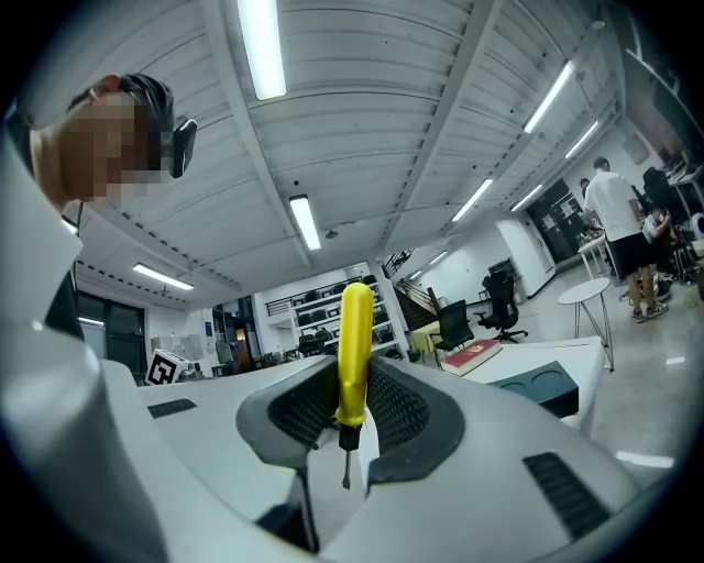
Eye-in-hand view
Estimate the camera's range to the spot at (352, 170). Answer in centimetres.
196.9 centimetres, roughly.
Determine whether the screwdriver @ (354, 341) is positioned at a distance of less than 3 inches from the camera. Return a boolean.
False
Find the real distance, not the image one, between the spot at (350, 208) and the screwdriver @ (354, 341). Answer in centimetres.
Looks like 286.5 centimetres.
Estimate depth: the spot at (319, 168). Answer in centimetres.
179.2 centimetres, roughly.
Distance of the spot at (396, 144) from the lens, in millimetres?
It's 1723 millimetres away.
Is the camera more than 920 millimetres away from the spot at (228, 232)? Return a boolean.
True
